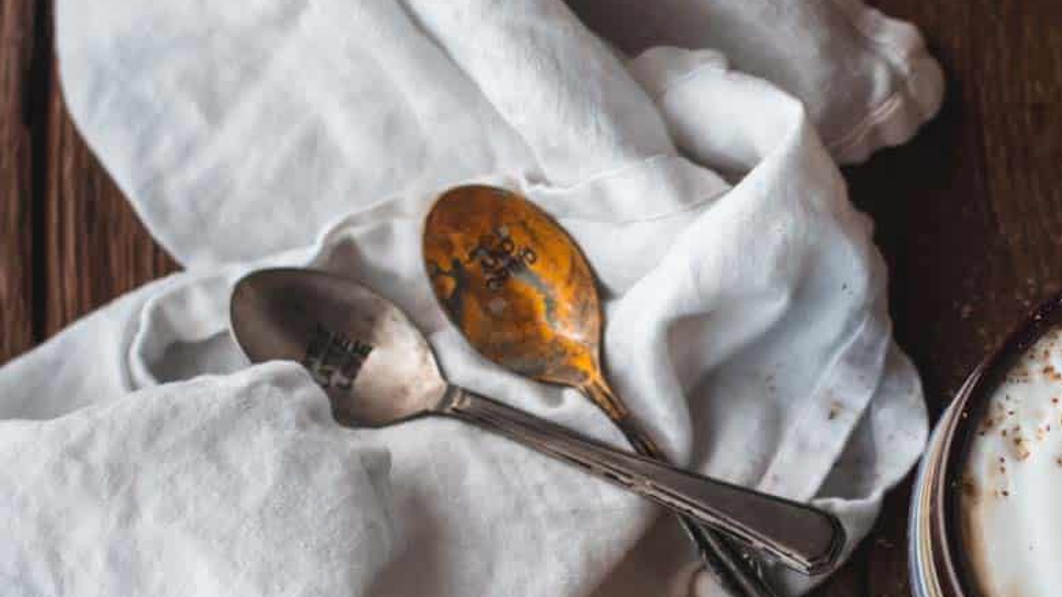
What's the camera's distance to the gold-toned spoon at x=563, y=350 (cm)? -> Close to 73.6 cm.
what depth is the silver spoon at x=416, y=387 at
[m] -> About 0.736 m from the camera.
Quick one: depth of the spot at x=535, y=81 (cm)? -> The depth is 73.0 cm.
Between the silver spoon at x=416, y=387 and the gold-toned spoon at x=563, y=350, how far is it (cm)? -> I'd say 3.2 cm.
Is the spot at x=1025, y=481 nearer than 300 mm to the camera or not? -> no
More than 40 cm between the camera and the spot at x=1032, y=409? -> yes
